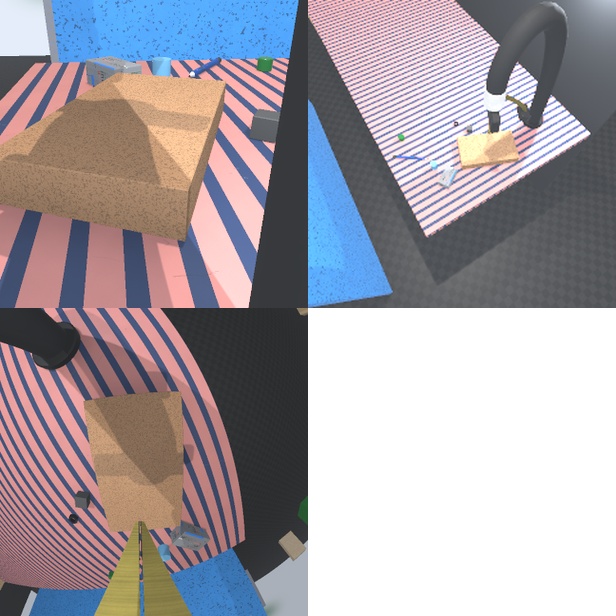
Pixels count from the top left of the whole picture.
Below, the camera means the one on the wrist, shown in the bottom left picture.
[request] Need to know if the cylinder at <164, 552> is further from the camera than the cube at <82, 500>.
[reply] yep
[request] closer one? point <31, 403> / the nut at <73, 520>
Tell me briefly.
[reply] Should be point <31, 403>.
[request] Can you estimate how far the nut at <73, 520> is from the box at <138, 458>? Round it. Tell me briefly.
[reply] Best guess: 8 inches.
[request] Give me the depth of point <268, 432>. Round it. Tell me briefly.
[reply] Its depth is about 44 inches.
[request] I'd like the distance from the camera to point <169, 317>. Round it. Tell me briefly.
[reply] It's roughly 29 inches from the lens.
